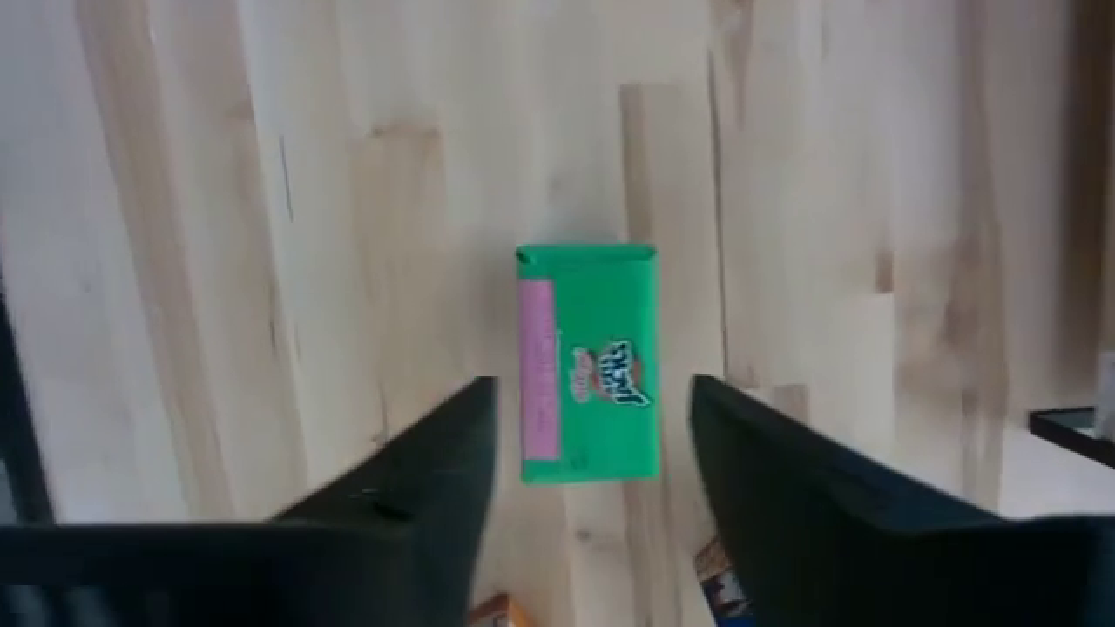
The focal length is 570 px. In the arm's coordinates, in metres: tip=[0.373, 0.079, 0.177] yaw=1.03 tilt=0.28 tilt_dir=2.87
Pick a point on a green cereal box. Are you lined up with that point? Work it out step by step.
Green cereal box: pixel (586, 284)
Going straight down, the gripper lands at: (608, 356)
Offset right in the image ≈ -0.007 m
Offset up in the image ≈ 0.021 m
Image right, in the arm's axes = (cos(yaw), sin(yaw)) = (cos(1.03), sin(1.03)) = (0.515, 0.857)
Image up, in the arm's axes = (-sin(yaw), cos(yaw)) = (-0.857, 0.515)
Move = offset right * image right + offset up * image up = -0.007 * (0.515, 0.857) + 0.021 * (-0.857, 0.515) = (-0.022, 0.005) m
Goal = tip + move = (0.373, 0.079) + (-0.022, 0.005) = (0.351, 0.084) m
Length of the move = sqrt((-0.022)^2 + 0.005^2) = 0.023 m
Lined up (within 0.02 m)? 0.023 >= 0.02, so no
